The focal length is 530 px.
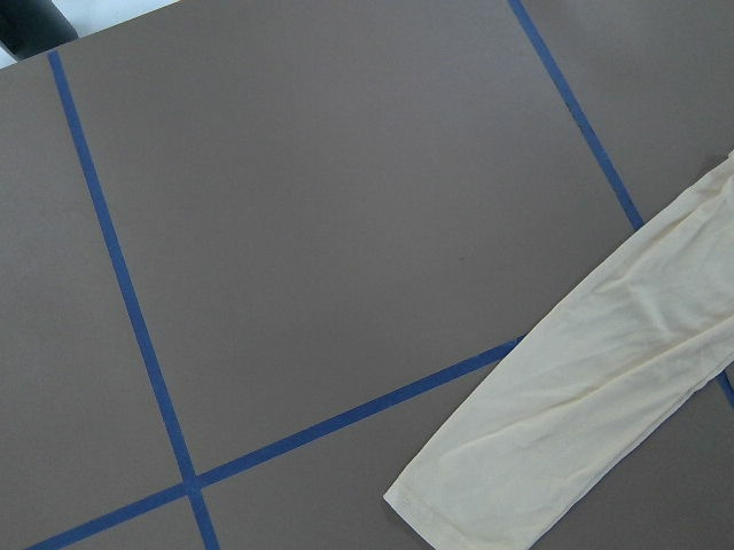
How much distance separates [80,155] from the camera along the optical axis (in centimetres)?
45.6

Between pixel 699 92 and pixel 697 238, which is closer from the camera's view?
pixel 697 238

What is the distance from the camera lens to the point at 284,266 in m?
0.432

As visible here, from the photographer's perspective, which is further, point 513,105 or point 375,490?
point 513,105

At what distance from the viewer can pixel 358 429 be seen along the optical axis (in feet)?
1.326

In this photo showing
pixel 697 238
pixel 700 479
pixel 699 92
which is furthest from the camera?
pixel 699 92

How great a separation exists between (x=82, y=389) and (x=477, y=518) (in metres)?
0.316

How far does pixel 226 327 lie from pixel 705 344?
372mm

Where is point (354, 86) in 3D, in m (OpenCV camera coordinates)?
(-0.011, -0.167, 0.464)

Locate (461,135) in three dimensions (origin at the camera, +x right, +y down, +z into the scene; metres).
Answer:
(0.080, -0.121, 0.452)

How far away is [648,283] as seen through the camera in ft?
1.377

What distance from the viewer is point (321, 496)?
39.4 centimetres

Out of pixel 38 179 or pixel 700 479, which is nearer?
pixel 700 479

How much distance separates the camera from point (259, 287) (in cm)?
42.9

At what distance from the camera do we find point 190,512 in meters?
0.394

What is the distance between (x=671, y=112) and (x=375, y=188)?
0.855ft

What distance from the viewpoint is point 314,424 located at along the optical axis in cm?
40.5

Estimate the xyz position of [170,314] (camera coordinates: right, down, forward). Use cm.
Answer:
(-15.7, 2.9, 42.5)

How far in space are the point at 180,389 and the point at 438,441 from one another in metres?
0.202

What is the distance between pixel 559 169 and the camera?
0.444 m

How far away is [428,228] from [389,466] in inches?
7.41

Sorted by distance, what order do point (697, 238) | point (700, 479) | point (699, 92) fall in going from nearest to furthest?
point (700, 479), point (697, 238), point (699, 92)

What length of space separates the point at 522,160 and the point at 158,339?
0.330 meters
